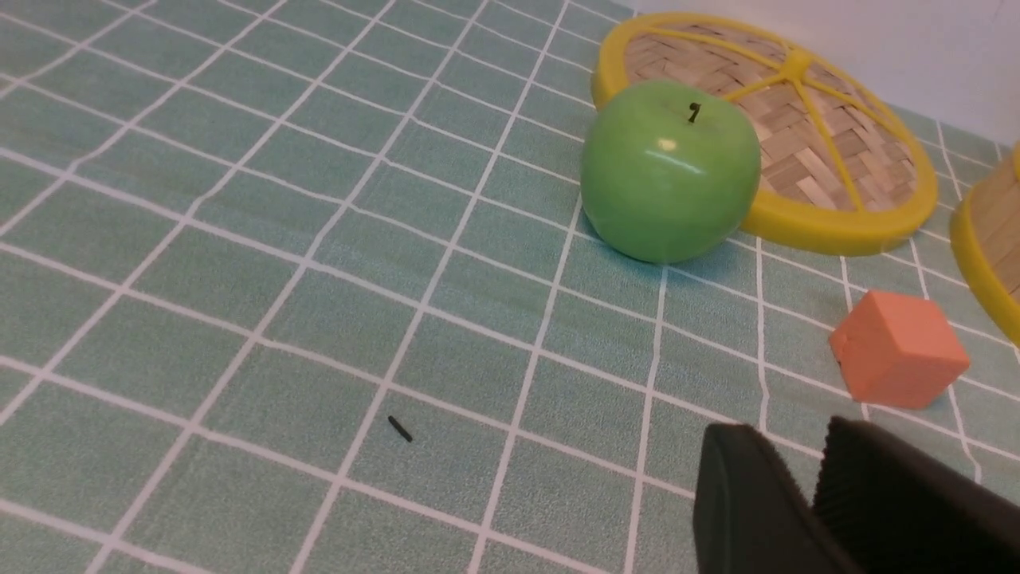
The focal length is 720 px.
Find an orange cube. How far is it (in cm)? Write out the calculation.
Location: (900, 348)
Opposite edges: (850, 393), (940, 309)
Span in pixels = sqrt((940 - 850)^2 + (393 - 309)^2) = 123 px
Physical span: about 5.3 cm
Distance from the camera = focal length * physical span / span in pixels = 720 * 5.3 / 123 = 31.0 cm
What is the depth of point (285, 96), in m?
0.348
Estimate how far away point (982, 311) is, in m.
0.390
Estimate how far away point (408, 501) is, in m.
0.224
